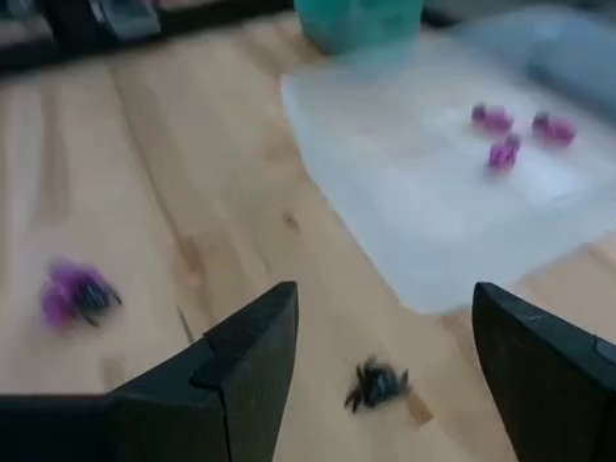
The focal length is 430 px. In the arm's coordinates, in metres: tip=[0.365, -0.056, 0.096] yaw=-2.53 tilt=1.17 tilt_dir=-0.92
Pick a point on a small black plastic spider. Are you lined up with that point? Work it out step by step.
Small black plastic spider: at (381, 386)
Spot straight below the gripper: (393, 458)
Gap right in the image ~ -0.004 m
Gap up in the image ~ 0.031 m
Image right, in the arm's axes = (cos(yaw), sin(yaw)) = (cos(-2.53), sin(-2.53)) = (-0.819, -0.574)
Image up, in the arm's axes = (-sin(yaw), cos(yaw)) = (0.574, -0.819)
Move = gap right * image right + gap up * image up = -0.004 * (-0.819, -0.574) + 0.031 * (0.574, -0.819) = (0.021, -0.023) m
Goal = tip + move = (0.365, -0.056) + (0.021, -0.023) = (0.386, -0.079) m
Distance to move = sqrt(0.021**2 + (-0.023)**2) = 0.031 m
Lined up (within 0.02 m)? 0.031 >= 0.02, so no
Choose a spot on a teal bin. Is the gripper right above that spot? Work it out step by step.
Teal bin: at (346, 25)
Spot straight below the gripper: (393, 458)
Gap right in the image ~ -0.021 m
Gap up in the image ~ 0.364 m
Image right, in the arm's axes = (cos(yaw), sin(yaw)) = (cos(-2.53), sin(-2.53)) = (-0.819, -0.574)
Image up, in the arm's axes = (-sin(yaw), cos(yaw)) = (0.574, -0.819)
Move = gap right * image right + gap up * image up = -0.021 * (-0.819, -0.574) + 0.364 * (0.574, -0.819) = (0.226, -0.286) m
Goal = tip + move = (0.365, -0.056) + (0.226, -0.286) = (0.591, -0.342) m
Distance to move = sqrt(0.226**2 + (-0.286)**2) = 0.365 m
Lined up (within 0.02 m)? 0.365 >= 0.02, so no
